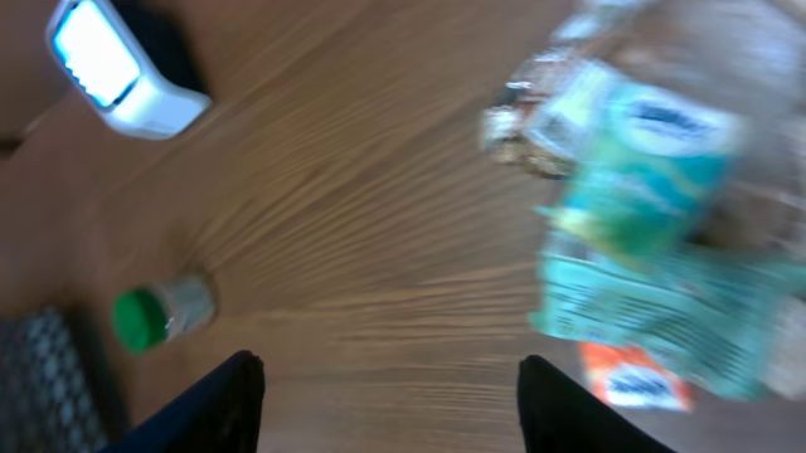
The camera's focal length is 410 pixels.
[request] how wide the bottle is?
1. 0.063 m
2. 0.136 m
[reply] 1
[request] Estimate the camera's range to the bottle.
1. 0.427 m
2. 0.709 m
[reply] 1
